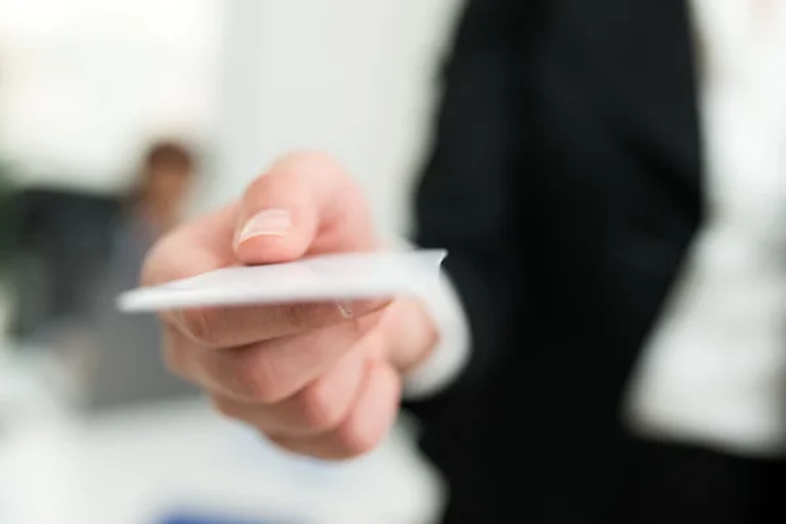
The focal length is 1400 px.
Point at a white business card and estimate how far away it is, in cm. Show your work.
Position in the image: (295, 282)
Edges: (117, 303), (439, 266)
Size in the image = √((439 - 117)² + (303 - 266)²) = 324 px
True size ≈ 8.7 cm
Distance = focal length · true size / size in the image = 1400 · 8.7 / 324 = 37.6 cm
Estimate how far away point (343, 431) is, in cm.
48.5
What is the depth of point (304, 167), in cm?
45.5
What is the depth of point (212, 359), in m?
0.45
